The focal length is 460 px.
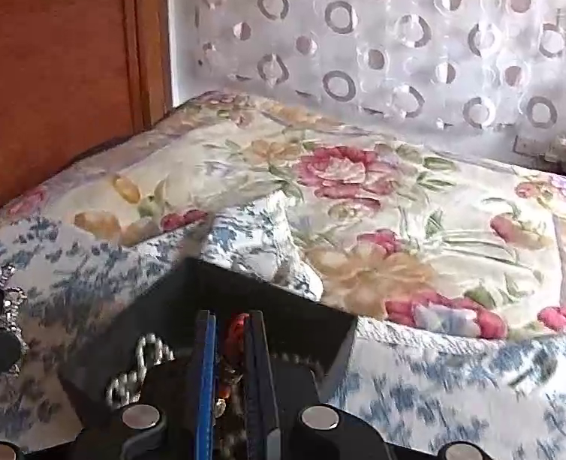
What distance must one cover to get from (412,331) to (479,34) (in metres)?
1.530

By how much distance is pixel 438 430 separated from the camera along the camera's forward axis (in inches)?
10.36

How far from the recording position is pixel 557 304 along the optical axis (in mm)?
768

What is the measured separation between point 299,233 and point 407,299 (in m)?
0.269

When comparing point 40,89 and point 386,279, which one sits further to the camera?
point 40,89

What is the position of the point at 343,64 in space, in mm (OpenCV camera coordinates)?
(285, -741, 1993)

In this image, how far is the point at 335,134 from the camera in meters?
1.353

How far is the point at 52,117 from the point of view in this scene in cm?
104.3

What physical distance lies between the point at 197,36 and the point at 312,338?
2.203 metres

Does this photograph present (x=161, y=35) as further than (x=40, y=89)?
Yes

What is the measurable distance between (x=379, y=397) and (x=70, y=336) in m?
0.226

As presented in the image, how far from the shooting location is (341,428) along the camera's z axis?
0.256 feet

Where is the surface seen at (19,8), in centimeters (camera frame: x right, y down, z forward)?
(-58.9, -50.8, 84.3)

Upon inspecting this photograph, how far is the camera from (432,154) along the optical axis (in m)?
1.279

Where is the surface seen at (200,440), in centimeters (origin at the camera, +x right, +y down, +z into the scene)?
(-1.4, 3.8, 7.6)

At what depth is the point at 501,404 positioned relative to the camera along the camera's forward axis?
27.6 centimetres

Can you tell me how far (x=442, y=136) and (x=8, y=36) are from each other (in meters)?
1.761

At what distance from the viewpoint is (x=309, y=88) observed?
2.111 metres

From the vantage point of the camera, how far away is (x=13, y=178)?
97.3 cm

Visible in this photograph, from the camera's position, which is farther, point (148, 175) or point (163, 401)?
point (148, 175)

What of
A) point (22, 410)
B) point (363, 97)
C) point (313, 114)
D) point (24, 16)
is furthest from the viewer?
point (363, 97)

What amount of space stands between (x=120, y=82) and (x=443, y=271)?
102.3cm

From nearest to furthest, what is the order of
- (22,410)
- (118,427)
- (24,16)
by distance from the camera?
1. (118,427)
2. (22,410)
3. (24,16)
